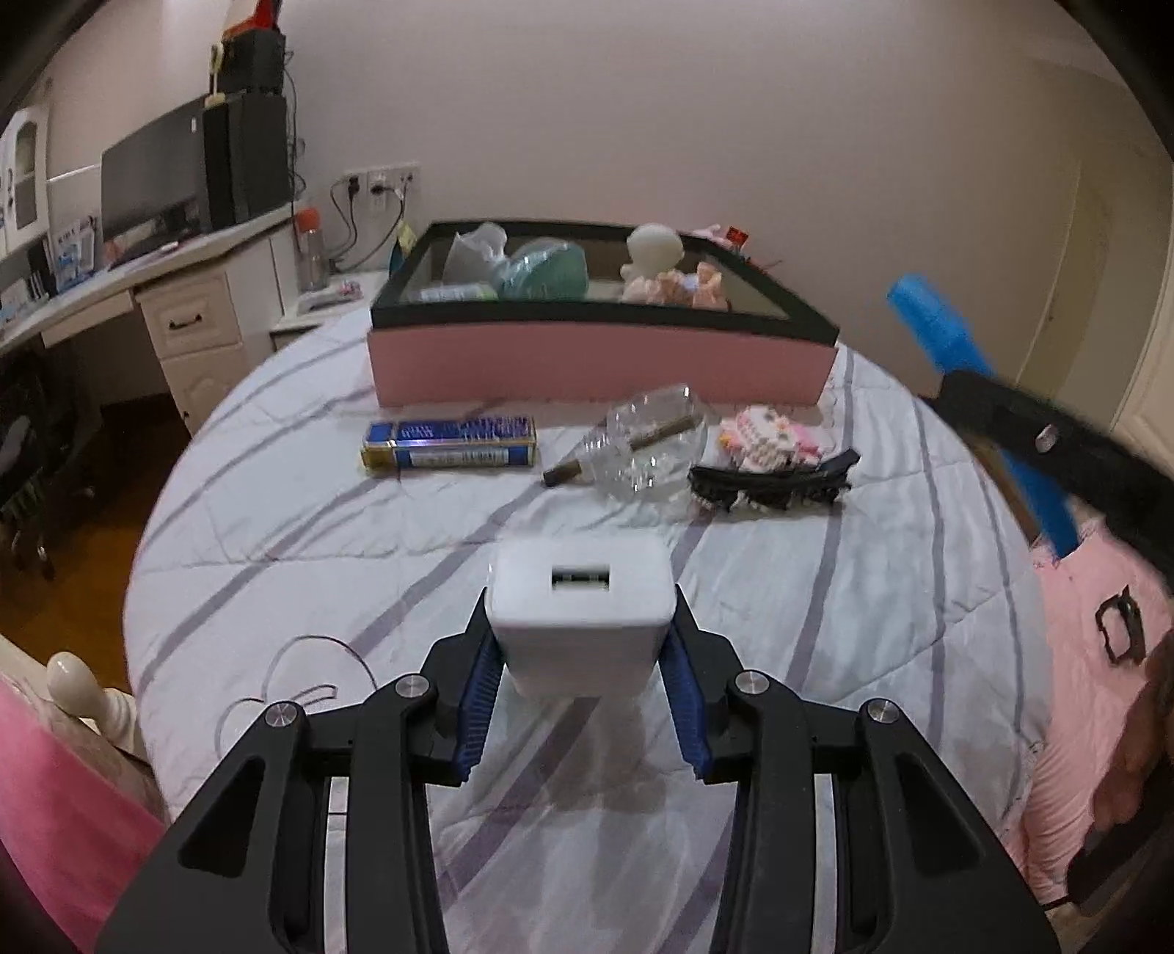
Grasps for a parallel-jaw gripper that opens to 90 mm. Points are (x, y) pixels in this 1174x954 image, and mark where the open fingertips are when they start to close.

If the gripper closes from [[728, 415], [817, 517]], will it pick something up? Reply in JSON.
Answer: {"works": true}

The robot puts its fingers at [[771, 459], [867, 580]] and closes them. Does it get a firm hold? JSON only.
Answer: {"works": false, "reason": "finger_hits_object"}

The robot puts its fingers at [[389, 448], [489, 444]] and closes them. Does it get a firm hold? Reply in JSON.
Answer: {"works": false, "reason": "too_narrow"}

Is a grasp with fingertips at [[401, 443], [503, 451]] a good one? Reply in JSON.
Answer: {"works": false, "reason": "too_narrow"}

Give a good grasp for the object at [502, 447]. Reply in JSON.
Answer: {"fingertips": [[448, 416], [453, 482]]}

